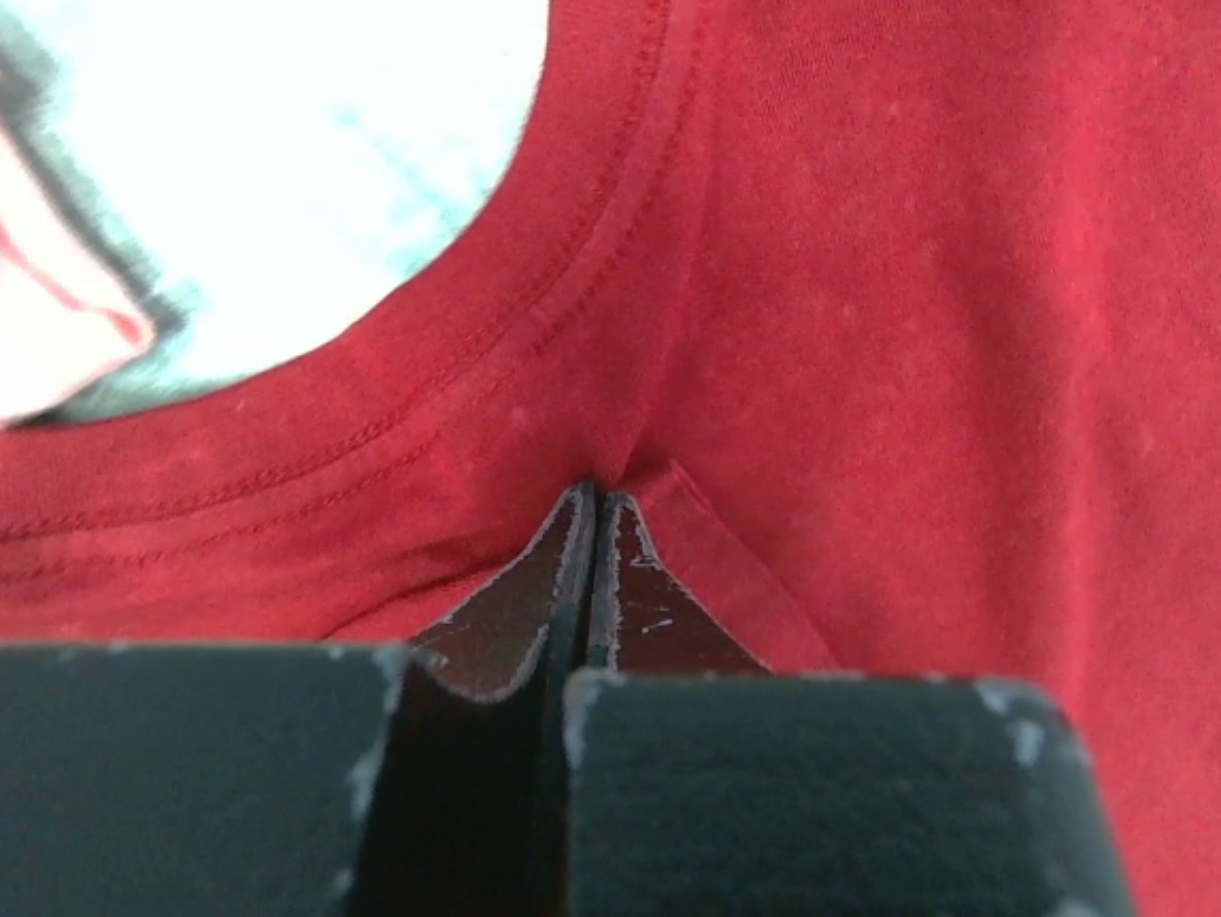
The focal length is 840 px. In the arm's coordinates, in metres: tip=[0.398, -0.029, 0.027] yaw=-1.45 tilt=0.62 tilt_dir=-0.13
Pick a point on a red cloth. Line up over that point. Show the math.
Red cloth: pixel (892, 252)
Going straight down, the gripper lands at: (595, 484)
Gap right in the image: about 0.055 m
Gap up in the image: about 0.044 m
Image right, in the arm's axes = (cos(yaw), sin(yaw)) = (cos(-1.45), sin(-1.45)) = (0.121, -0.993)
Image up, in the arm's axes = (-sin(yaw), cos(yaw)) = (0.993, 0.121)
Move = gap right * image right + gap up * image up = 0.055 * (0.121, -0.993) + 0.044 * (0.993, 0.121) = (0.050, -0.049) m
Target = tip + move = (0.398, -0.029) + (0.050, -0.049) = (0.448, -0.078) m
Length of the move = sqrt(0.050^2 + (-0.049)^2) = 0.070 m
Lined up before the move (within 0.02 m)? 0.070 >= 0.02, so no
